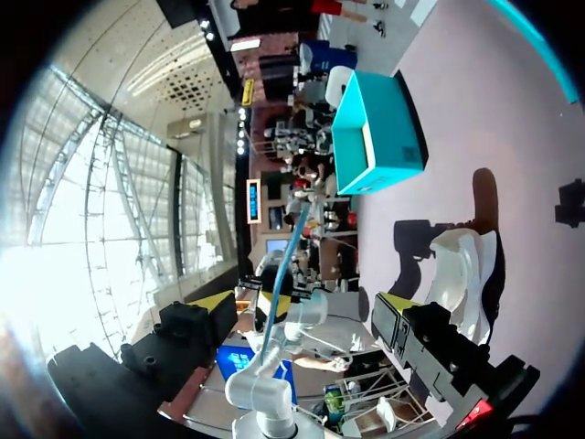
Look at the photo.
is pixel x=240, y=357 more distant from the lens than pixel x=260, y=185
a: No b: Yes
a: No
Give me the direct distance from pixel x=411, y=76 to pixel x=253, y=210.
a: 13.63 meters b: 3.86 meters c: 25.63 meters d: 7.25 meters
d: 7.25 meters
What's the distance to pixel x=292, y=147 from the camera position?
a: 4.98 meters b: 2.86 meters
a: 4.98 meters
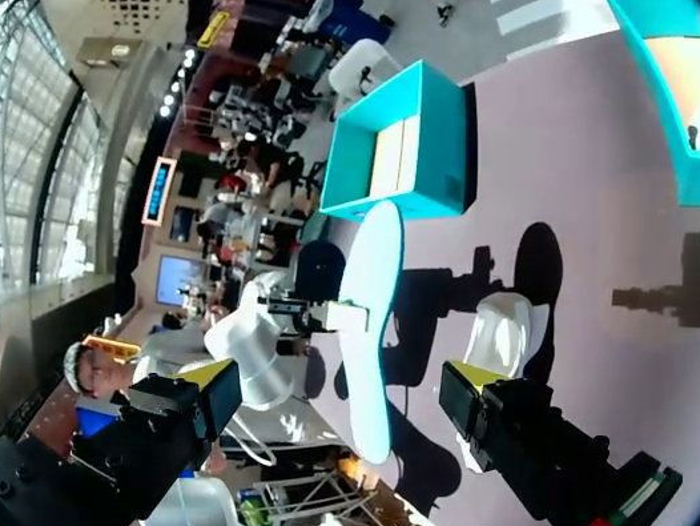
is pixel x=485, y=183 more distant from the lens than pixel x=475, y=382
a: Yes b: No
a: Yes
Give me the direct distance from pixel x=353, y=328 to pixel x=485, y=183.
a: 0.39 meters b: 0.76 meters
a: 0.39 meters
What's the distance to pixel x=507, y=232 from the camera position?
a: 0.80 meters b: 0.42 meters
b: 0.42 meters
